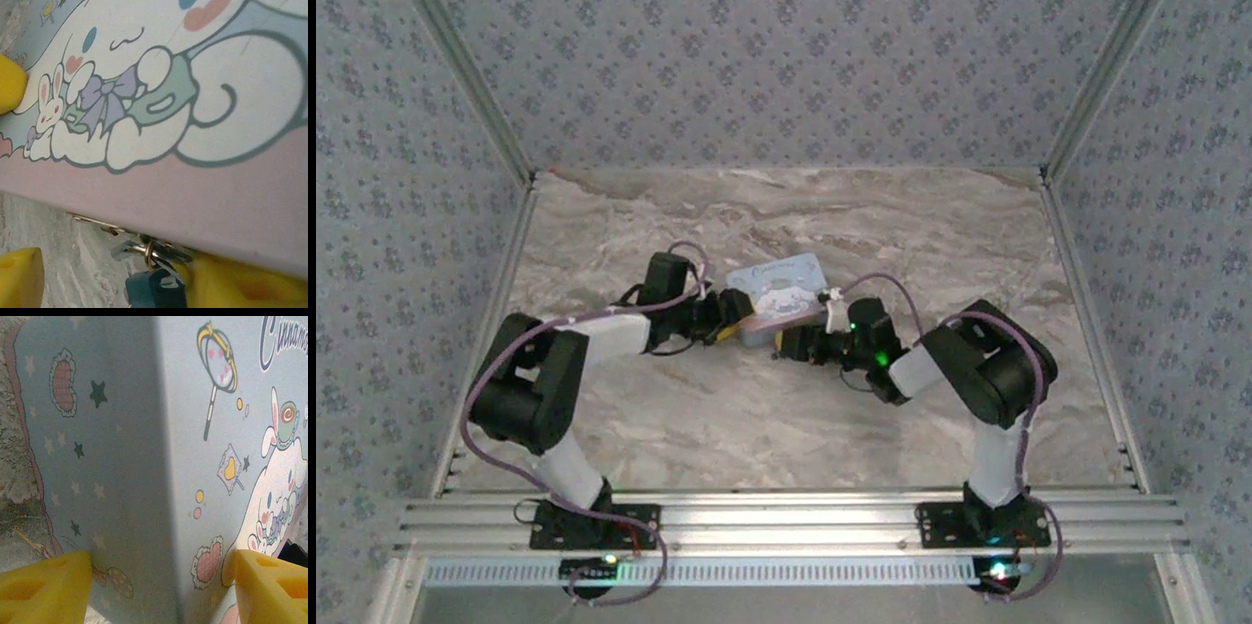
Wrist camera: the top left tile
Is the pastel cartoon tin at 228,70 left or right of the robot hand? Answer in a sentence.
To line up with the pastel cartoon tin at 228,70, the gripper must shift right.
